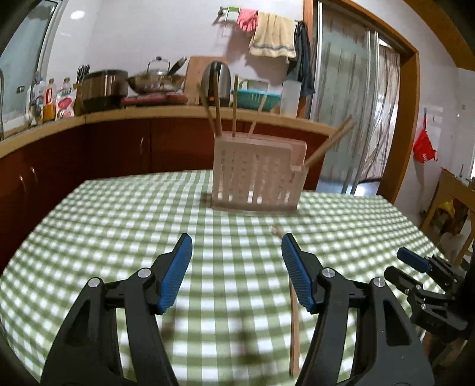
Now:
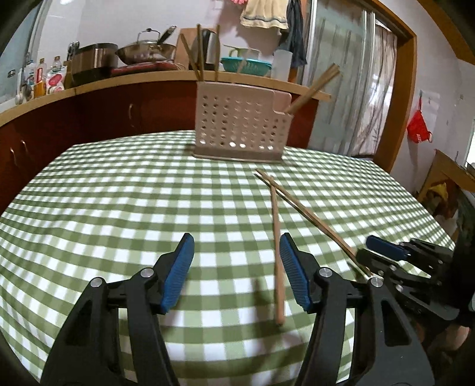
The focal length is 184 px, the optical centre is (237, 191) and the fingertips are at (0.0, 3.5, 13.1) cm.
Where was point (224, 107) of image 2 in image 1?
[242, 162]
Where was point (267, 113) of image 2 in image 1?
[284, 168]
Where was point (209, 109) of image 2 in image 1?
[227, 164]
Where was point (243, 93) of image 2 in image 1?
[261, 148]
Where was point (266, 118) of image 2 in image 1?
[283, 173]
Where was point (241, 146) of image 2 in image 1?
[258, 201]
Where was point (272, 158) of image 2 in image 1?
[287, 210]
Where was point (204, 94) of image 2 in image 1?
[222, 150]
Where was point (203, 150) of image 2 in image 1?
[221, 205]
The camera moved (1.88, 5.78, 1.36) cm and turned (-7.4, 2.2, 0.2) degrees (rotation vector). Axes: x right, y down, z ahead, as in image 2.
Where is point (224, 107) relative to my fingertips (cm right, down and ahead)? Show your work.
In image 1: (242, 162)
Lens distortion: too large to triangulate
Estimated depth ≈ 29.4 cm
Right of the camera ≈ -2.3 cm
Down from the camera ≈ -14.7 cm
From the fingertips = (right, down, depth) − fingertips = (-2.3, -14.7, 29.4) − (0.0, 3.5, 13.1) = (-2.3, -18.2, 16.3) cm
Between the fingers? no
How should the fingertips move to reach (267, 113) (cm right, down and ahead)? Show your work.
In image 1: (284, 168)
Lens distortion: too large to triangulate
Estimated depth ≈ 30.5 cm
Right of the camera ≈ 5.3 cm
Down from the camera ≈ -14.1 cm
From the fingertips = (right, down, depth) − fingertips = (5.3, -14.1, 30.5) − (0.0, 3.5, 13.1) = (5.3, -17.6, 17.4) cm
Between the fingers? no
